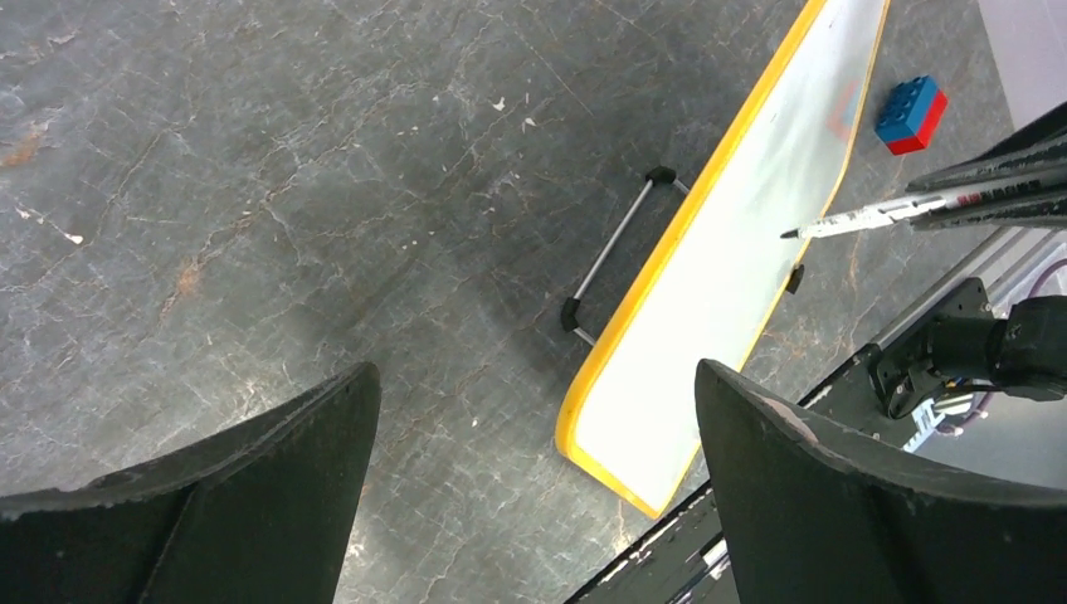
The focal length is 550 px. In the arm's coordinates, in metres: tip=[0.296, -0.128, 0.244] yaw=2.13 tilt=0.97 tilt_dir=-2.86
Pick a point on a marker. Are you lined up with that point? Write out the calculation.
Marker: at (895, 210)
Where the gripper would land if lowered vertically: (410, 342)
Error right in the image ≈ 0.168 m
Error up in the image ≈ 0.060 m
Image right, in the arm's axes = (cos(yaw), sin(yaw)) = (cos(2.13), sin(2.13)) = (-0.531, 0.848)
Image up, in the arm's axes = (-sin(yaw), cos(yaw)) = (-0.848, -0.531)
Move = error right · image right + error up · image up = 0.168 · (-0.531, 0.848) + 0.060 · (-0.848, -0.531) = (-0.140, 0.111) m
New position = tip + move = (0.296, -0.128) + (-0.140, 0.111) = (0.156, -0.017) m
Distance to move = √((-0.140)² + 0.111²) = 0.179 m
Lined up (within 0.02 m)? 0.179 ≥ 0.02, so no
